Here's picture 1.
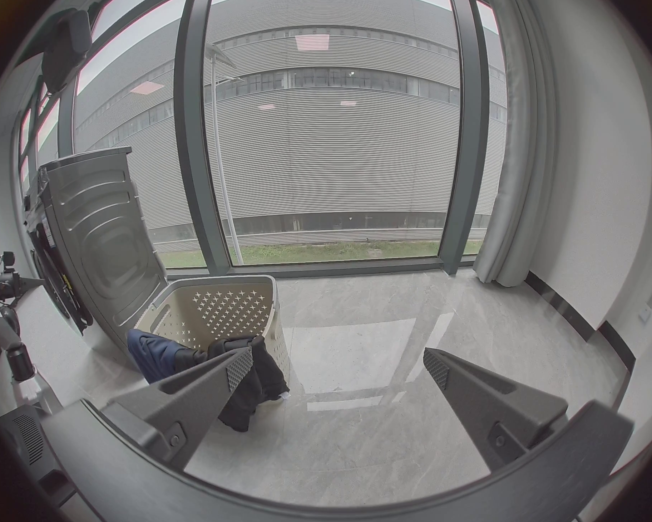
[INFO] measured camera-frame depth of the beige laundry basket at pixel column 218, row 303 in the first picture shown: 569 millimeters.
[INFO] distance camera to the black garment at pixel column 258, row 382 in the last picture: 331 millimeters.
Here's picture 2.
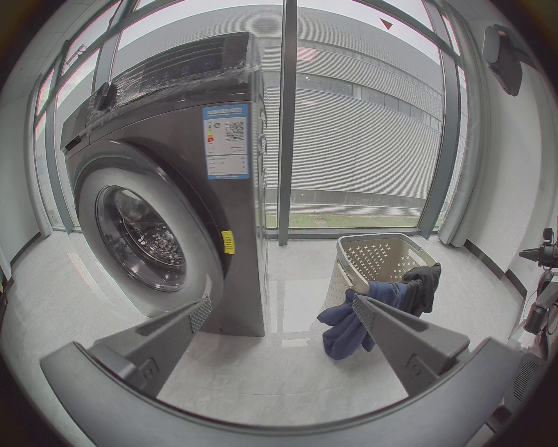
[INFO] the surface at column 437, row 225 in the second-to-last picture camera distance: 1103 millimeters.
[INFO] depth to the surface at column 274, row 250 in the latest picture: 1037 millimeters.
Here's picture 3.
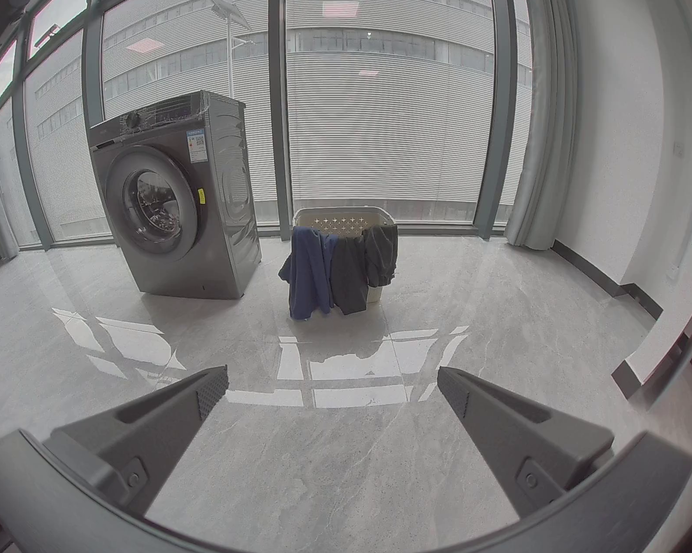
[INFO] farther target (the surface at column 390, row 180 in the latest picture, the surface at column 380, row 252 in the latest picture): The surface at column 390, row 180 in the latest picture.
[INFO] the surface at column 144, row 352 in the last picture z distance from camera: 657 millimeters.
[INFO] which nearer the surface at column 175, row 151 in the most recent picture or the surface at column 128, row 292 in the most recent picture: The surface at column 175, row 151 in the most recent picture.
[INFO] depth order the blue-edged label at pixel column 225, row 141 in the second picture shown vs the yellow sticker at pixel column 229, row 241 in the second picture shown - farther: The yellow sticker.
